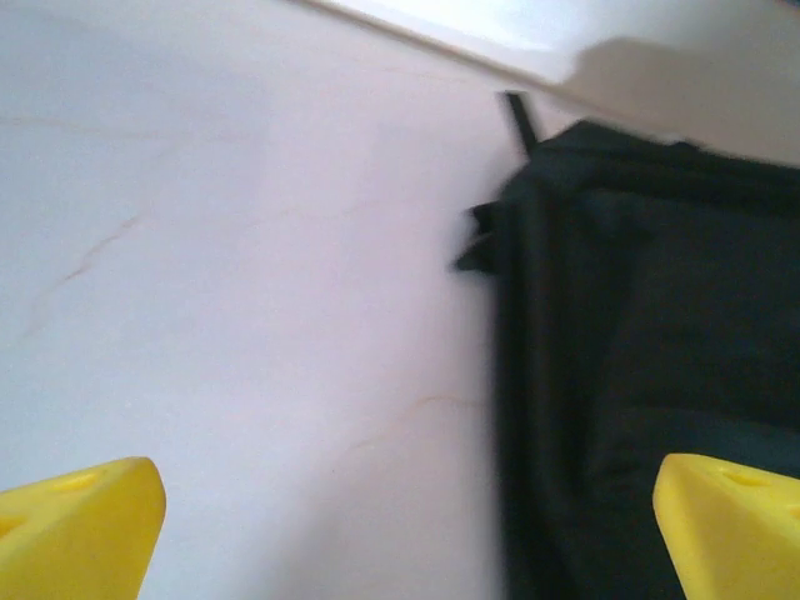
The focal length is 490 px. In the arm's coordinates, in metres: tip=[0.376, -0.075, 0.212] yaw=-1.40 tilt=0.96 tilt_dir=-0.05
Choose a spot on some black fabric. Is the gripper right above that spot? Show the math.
Black fabric: pixel (643, 259)
Going straight down, the gripper lands at: (303, 516)
Error right in the picture ≈ 0.176 m
Error up in the picture ≈ 0.135 m
Picture right, in the arm's axes = (cos(yaw), sin(yaw)) = (cos(-1.40), sin(-1.40)) = (0.170, -0.985)
Picture up, in the arm's axes = (-sin(yaw), cos(yaw)) = (0.985, 0.170)
Move = error right × picture right + error up × picture up = 0.176 × (0.170, -0.985) + 0.135 × (0.985, 0.170) = (0.163, -0.150) m
Target = tip + move = (0.376, -0.075) + (0.163, -0.150) = (0.539, -0.225) m
Distance to move = √(0.163² + (-0.150)²) = 0.222 m
Lined up (within 0.02 m)? 0.222 ≥ 0.02, so no
